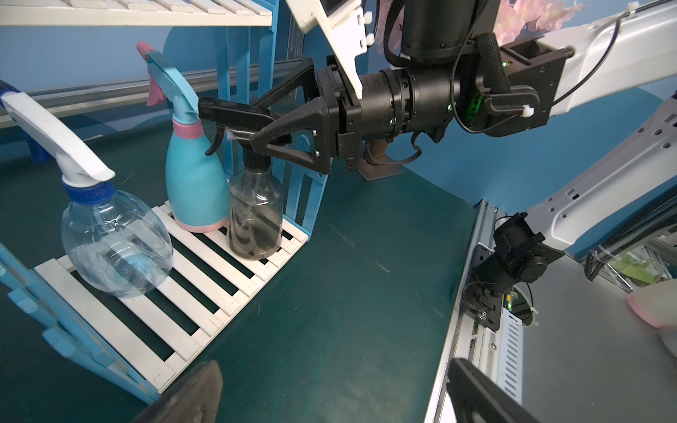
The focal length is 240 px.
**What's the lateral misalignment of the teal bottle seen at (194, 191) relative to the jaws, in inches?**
left by 7.1 in

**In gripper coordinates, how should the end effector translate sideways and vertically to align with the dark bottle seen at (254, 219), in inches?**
left by 4.0 in / down by 1.8 in

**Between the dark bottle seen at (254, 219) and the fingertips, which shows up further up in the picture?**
the dark bottle seen at (254, 219)

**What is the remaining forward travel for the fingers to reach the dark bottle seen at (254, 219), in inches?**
8.3 in

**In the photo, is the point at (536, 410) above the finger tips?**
no

